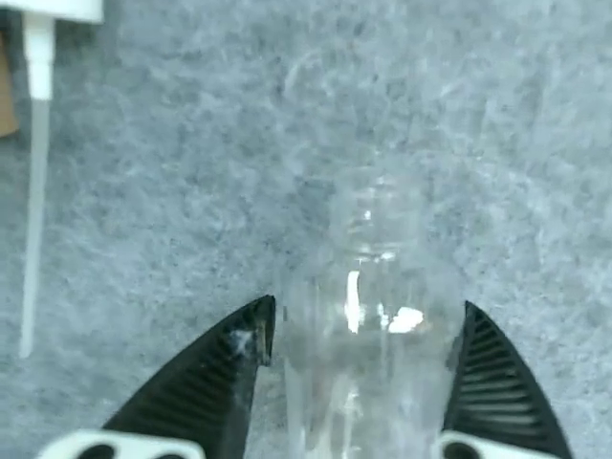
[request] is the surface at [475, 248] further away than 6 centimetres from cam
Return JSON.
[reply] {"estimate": true}
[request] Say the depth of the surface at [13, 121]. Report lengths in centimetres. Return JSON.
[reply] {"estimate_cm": 10.6}
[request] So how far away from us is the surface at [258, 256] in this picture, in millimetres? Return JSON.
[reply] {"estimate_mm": 119}
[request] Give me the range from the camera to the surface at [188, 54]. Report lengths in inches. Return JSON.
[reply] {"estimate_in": 3.9}
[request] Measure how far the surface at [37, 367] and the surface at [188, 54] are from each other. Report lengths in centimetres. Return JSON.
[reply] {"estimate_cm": 11.3}
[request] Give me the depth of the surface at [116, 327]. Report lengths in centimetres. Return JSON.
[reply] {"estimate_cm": 13.1}
